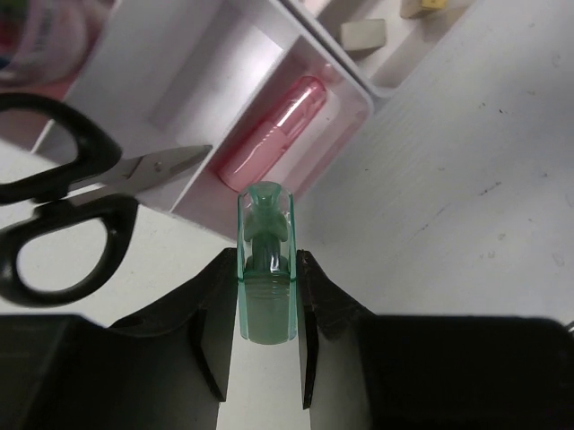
<question>Point (462, 58) — depth? Report lengths in centimetres. Roughly is fine.</question>
<answer>Measured from the camera, point (462, 58) is 22 centimeters away.</answer>
<question>Seen from the camera, which is farther off, point (393, 73) or point (38, 120)?</question>
<answer>Ranking point (393, 73) and point (38, 120) by depth, the farther comes out as point (393, 73).</answer>
<question>How far off is point (186, 35) from whoever took this picture? Report lengths in centimetres. Roughly is fine.</question>
<answer>Along the camera's viewing axis, point (186, 35) is 18 centimeters out.</answer>
<question>Which is the more faraway one, point (466, 73) or point (399, 266)?</question>
<answer>Given point (466, 73) and point (399, 266), the farther one from the lens is point (399, 266).</answer>
<question>how far away is point (456, 67) from the camera in this shot
Report lengths in centimetres. Roughly is fine.</question>
<answer>From the viewpoint of this photo, point (456, 67) is 22 centimeters away.</answer>
<question>What's the as-the-crow-flies distance from point (399, 266) to point (466, 73)? Report lengths in centimetres. Roughly is fine.</question>
<answer>Going straight from point (399, 266) to point (466, 73) covers 14 centimeters.</answer>
